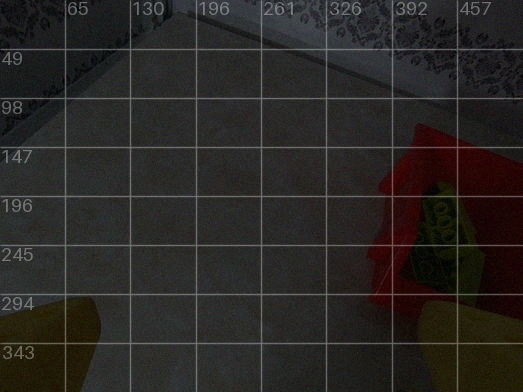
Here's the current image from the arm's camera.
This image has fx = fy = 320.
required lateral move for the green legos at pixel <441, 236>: right
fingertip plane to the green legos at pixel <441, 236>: 186 millimeters
